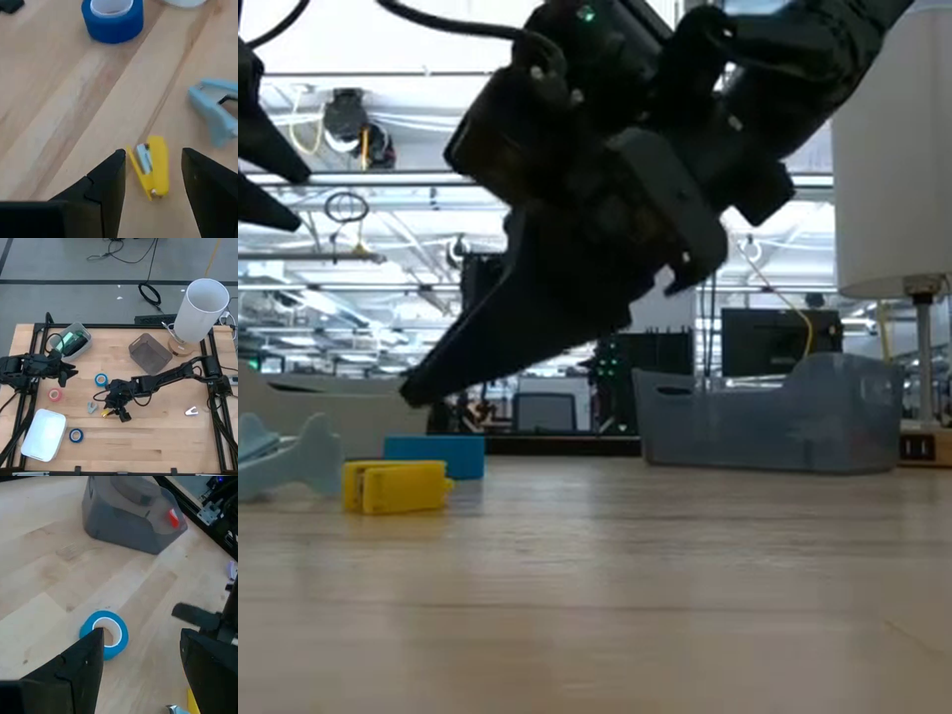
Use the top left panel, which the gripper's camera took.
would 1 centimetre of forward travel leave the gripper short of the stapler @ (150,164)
yep

